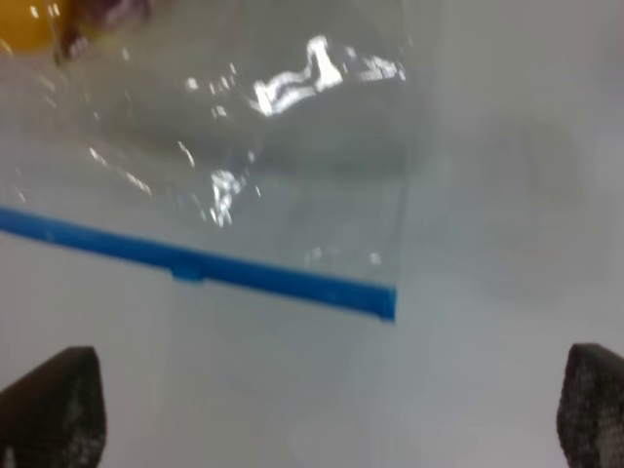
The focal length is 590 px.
- Determine whether the bag seen at 323,146 is positioned at a distance of less than 40 cm from the camera. Answer yes or no.
= yes
- So how far away from us is the spot at pixel 583,360 in this picture (centimetres)? Just the number.
= 11.0
- In terms of distance to the camera, which is greater: the spot at pixel 262,60 or the spot at pixel 559,33?
= spot at pixel 262,60
